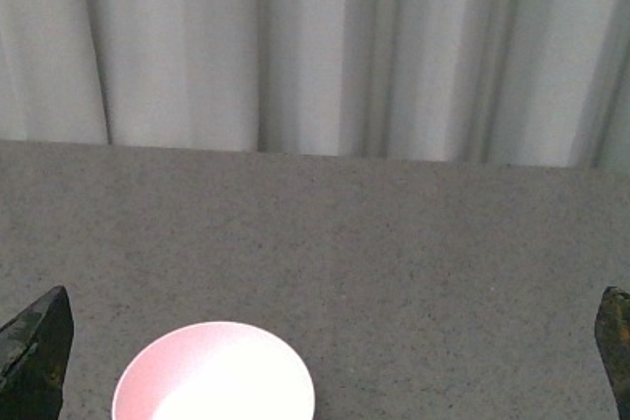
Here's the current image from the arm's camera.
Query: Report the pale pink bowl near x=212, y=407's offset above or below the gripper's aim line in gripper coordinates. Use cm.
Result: down 29.4
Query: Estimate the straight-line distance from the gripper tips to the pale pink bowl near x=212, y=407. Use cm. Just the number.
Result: 36.7
